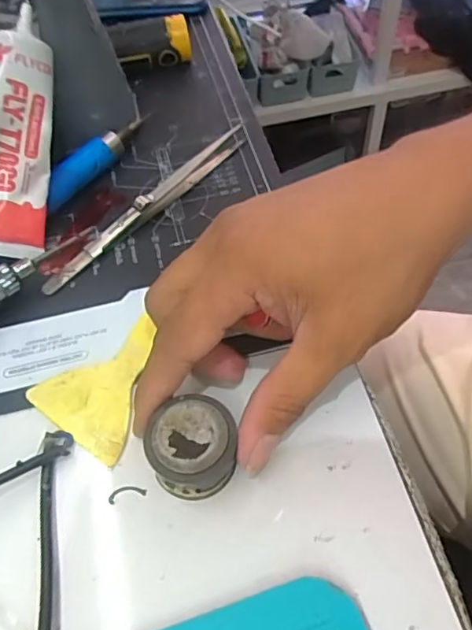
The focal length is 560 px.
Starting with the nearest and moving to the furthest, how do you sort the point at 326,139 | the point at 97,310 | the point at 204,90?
the point at 97,310
the point at 204,90
the point at 326,139

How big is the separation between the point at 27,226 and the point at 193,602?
0.207 metres

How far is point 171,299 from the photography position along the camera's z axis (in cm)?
24.4

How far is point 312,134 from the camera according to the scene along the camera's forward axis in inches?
53.02

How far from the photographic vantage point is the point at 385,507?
0.231m

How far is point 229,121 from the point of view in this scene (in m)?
0.367

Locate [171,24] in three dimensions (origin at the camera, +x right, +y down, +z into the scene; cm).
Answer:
(-4.5, -19.8, 38.6)

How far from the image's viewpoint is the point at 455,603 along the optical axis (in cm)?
21.1

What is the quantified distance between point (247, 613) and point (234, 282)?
125 millimetres

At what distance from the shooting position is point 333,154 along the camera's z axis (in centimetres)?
130.6

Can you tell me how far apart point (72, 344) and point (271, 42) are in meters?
0.975

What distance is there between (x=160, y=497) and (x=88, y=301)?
0.112m

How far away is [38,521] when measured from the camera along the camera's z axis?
0.233 metres

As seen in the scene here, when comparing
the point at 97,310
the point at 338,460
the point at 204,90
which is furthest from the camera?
the point at 204,90

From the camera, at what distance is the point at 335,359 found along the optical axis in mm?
215

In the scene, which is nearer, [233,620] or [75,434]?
[233,620]

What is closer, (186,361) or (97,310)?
(186,361)

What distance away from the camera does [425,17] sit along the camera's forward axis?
1.128 meters

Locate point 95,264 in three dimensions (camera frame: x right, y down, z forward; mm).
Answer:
(-77, -27, 306)

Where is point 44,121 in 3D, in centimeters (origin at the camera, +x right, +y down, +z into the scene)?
(-10.3, -10.4, 30.2)

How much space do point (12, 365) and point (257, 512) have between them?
0.459ft

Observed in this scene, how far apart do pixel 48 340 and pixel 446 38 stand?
114.0 cm
